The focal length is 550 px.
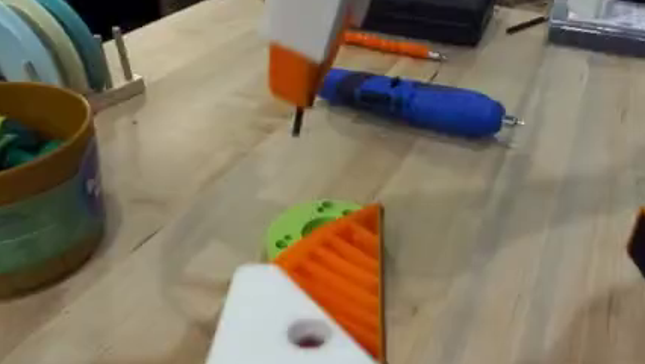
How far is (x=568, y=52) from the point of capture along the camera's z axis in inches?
30.01

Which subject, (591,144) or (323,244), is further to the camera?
(591,144)

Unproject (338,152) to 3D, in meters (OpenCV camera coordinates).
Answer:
(0.016, -0.029, 0.539)

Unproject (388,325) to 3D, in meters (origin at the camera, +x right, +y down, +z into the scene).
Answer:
(0.044, 0.095, 0.361)

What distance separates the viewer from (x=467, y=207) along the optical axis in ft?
1.53

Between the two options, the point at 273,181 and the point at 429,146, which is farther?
the point at 429,146

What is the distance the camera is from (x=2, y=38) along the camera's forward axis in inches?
21.42

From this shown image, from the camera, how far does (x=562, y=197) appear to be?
47.7cm

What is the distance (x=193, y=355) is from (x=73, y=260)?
11.9cm

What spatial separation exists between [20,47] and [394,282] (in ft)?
1.32

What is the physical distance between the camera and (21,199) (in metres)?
0.35

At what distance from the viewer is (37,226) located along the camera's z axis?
36.4 cm

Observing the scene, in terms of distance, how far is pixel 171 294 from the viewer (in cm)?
38.7

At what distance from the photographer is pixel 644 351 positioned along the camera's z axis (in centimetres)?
33.8

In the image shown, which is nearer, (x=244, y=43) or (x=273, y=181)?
(x=273, y=181)

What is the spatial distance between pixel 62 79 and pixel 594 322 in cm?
50.9

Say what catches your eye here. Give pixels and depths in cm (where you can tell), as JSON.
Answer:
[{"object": "small dark screw", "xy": [297, 117]}, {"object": "blue screwdriver", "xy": [415, 100], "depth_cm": 55.6}]

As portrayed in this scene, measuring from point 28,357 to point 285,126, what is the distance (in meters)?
0.32
